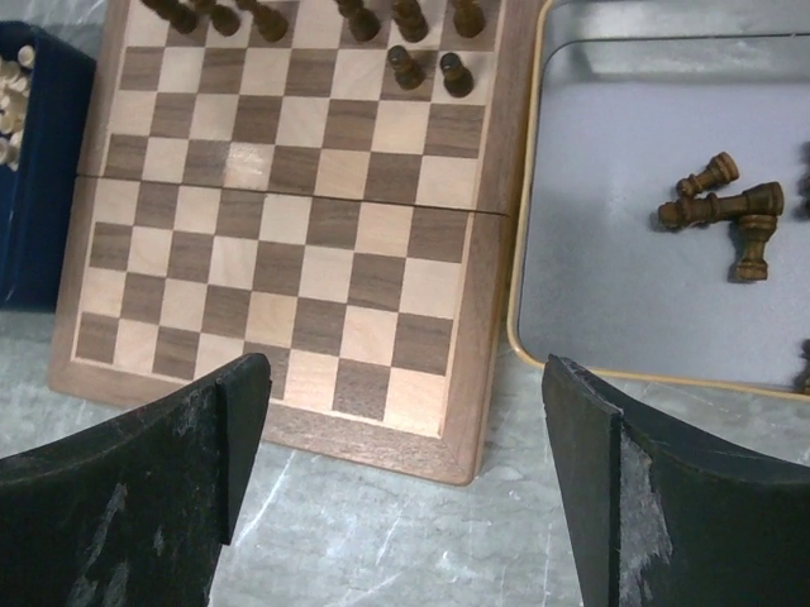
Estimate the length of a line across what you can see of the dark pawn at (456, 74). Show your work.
True size ≈ 2.4 cm
Endpoints: (451, 52), (462, 96)
Apparent size = sqrt((462 - 451)^2 + (96 - 52)^2) = 45 px
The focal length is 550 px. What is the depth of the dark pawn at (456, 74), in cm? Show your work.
Depth = focal length * true size / apparent size = 550 * 2.4 / 45 = 29.3 cm
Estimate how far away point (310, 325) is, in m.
0.31
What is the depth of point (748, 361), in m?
0.28
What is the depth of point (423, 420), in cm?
29.2
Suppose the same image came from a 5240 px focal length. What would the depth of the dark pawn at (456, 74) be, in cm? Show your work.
Depth = focal length * true size / apparent size = 5240 * 2.4 / 45 = 279.5 cm
